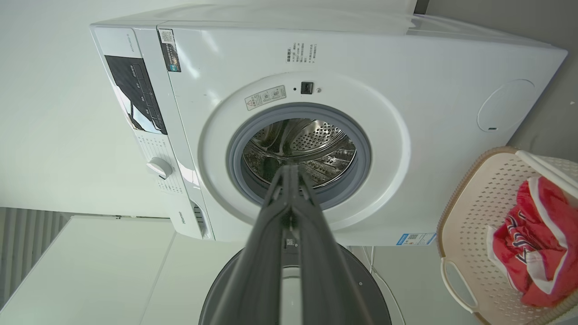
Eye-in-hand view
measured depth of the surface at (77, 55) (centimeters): 88.4
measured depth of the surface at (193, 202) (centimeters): 59.6
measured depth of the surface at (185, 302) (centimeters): 116.9
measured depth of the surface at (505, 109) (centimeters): 42.0
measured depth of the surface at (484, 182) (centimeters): 44.0
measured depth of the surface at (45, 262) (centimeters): 130.0
